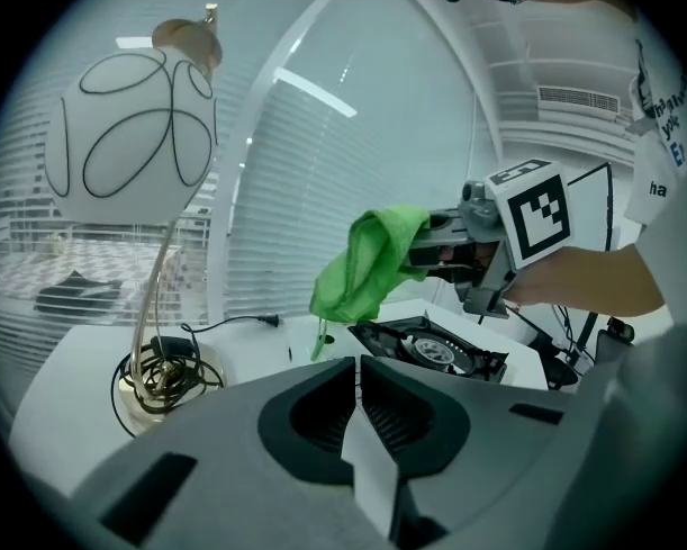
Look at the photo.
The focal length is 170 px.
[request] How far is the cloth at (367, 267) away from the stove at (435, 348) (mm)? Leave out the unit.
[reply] 229
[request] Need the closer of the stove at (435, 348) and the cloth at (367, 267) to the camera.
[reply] cloth
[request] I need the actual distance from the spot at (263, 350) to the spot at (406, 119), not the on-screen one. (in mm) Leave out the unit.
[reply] 791
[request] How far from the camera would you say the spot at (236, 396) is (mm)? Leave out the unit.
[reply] 57
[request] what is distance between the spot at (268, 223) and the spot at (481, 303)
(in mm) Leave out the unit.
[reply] 400
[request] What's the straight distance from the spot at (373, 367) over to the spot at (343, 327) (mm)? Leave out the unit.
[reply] 180
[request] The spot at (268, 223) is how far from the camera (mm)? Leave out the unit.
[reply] 351
